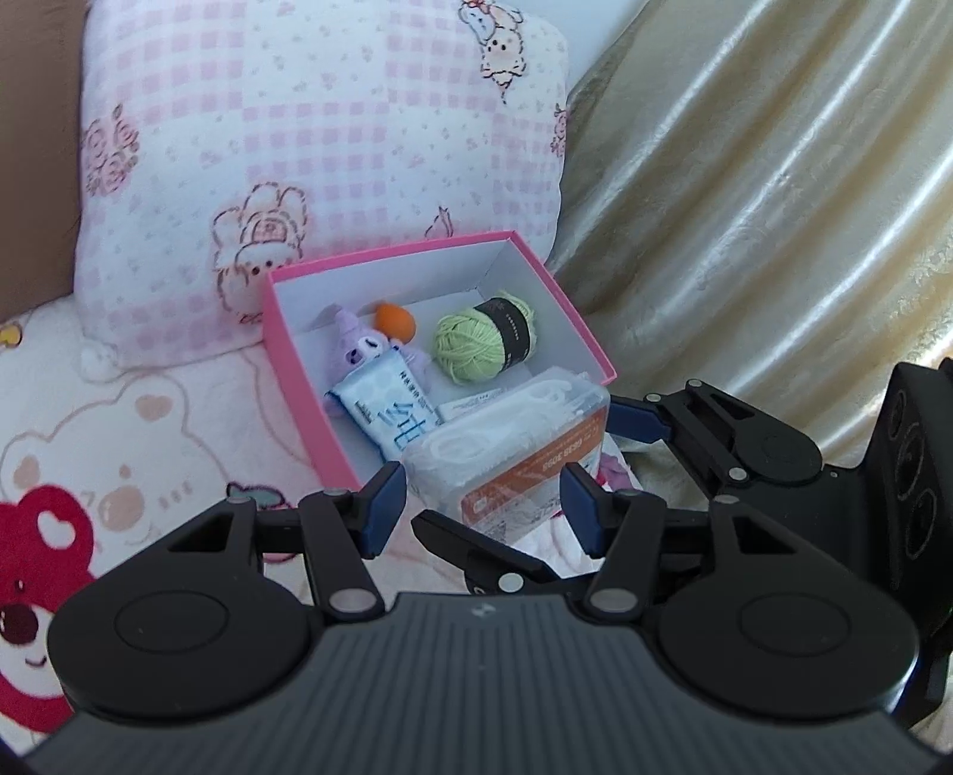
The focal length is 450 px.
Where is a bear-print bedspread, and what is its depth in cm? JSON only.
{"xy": [149, 430], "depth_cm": 31.2}
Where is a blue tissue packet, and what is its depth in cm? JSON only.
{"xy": [388, 406], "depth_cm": 39.1}
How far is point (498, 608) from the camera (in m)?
0.059
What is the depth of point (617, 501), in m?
0.104
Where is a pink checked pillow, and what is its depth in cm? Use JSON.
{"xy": [298, 149], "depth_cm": 35.1}
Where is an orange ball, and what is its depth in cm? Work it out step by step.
Position in the image: (395, 321)
Endpoints: (374, 315), (416, 330)
Apparent size = sqrt((416 - 374)^2 + (330 - 315)^2) = 45 px
True size: about 4.7 cm
Distance = focal length * true size / apparent size = 450 * 4.7 / 45 = 47.0 cm
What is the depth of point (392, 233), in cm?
45.0
